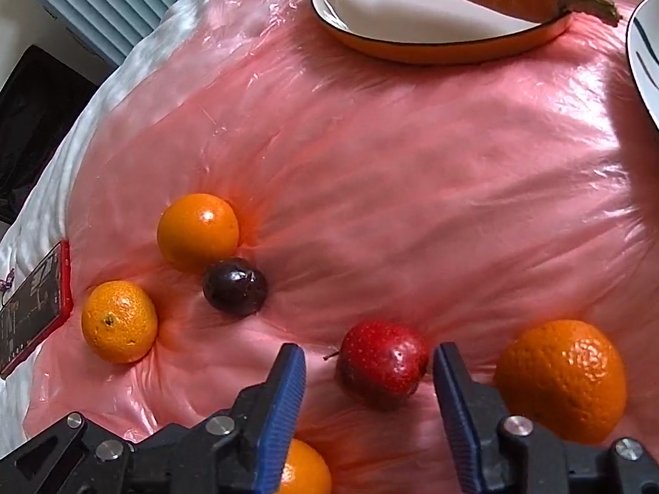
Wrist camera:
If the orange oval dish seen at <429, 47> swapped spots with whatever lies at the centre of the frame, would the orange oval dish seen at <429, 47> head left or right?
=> left
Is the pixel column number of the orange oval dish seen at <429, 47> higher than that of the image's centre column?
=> yes
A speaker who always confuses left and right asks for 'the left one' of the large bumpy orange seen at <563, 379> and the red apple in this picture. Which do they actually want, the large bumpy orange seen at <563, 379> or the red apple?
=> the large bumpy orange
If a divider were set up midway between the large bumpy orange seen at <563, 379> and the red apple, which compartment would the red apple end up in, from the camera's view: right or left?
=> left
